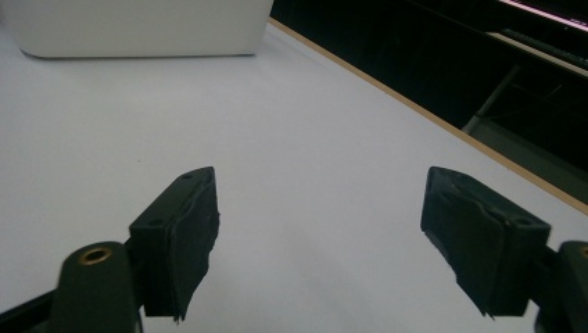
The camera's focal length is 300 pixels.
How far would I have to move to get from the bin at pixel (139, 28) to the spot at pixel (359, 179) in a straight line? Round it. 27 cm.
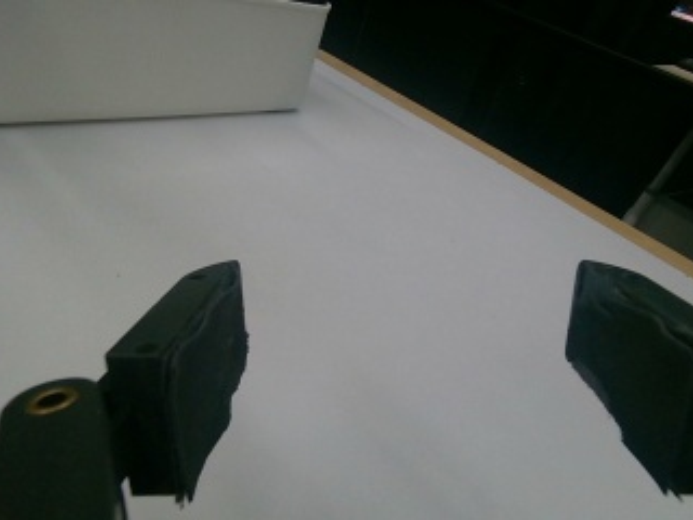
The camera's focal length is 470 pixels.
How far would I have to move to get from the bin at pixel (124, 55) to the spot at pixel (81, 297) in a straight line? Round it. 19 cm.
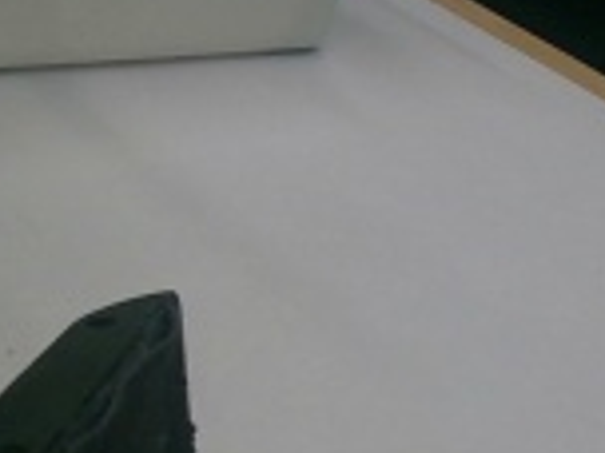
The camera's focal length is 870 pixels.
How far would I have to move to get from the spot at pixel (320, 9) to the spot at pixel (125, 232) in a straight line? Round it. 20 cm.
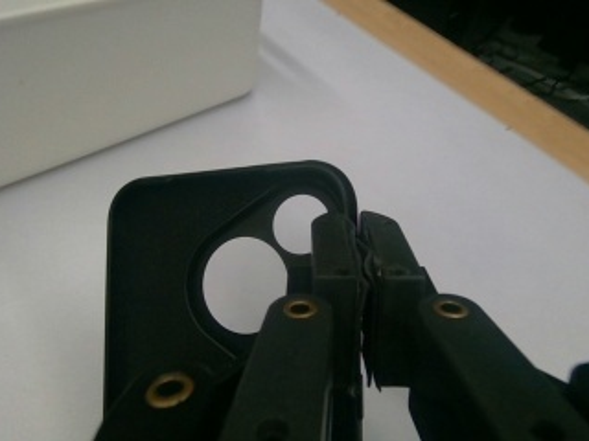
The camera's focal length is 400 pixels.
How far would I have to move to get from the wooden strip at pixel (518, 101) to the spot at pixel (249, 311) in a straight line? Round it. 34 cm.
